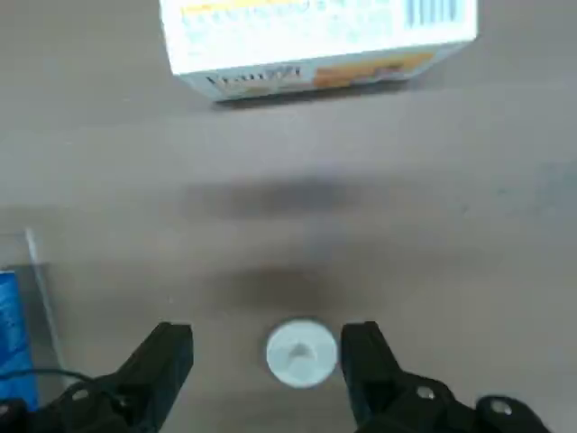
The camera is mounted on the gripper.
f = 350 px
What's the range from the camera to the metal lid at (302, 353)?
Looks like 0.295 meters.

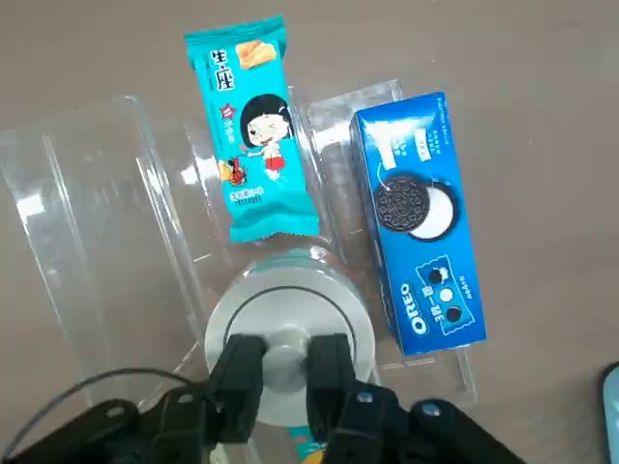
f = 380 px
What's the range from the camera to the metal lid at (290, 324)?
Looks like 0.162 meters.

